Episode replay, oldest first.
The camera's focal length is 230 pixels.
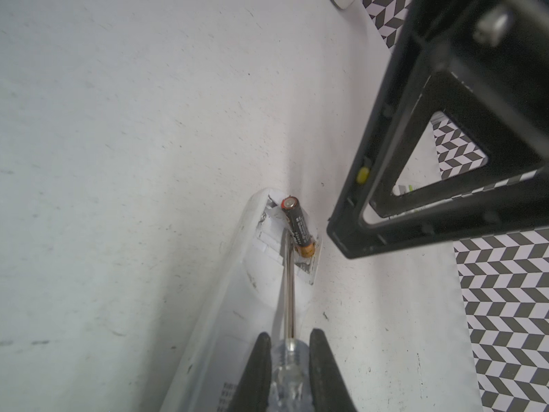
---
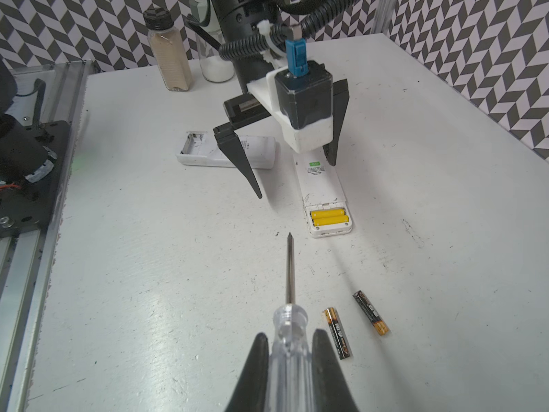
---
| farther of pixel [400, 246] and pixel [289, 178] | Pixel [289, 178]. |
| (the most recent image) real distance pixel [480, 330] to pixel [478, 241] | 11 centimetres. |
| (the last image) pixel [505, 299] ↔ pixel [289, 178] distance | 28 centimetres. |
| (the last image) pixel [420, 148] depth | 38 centimetres. |
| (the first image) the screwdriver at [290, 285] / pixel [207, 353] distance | 4 centimetres. |
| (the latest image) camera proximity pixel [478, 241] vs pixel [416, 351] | Pixel [416, 351]. |
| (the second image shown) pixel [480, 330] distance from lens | 22 centimetres. |
